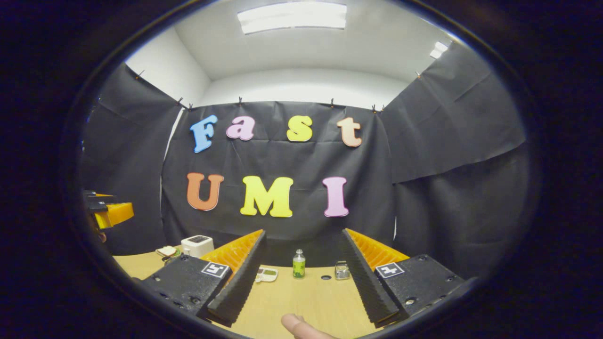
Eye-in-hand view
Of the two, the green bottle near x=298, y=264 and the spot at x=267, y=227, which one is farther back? The spot at x=267, y=227
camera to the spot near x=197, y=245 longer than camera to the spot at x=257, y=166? No
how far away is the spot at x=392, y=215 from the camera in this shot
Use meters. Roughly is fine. 0.92 m
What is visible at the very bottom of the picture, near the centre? A person's finger
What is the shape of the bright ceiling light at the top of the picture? Roughly rectangular
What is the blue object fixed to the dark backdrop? A letter F
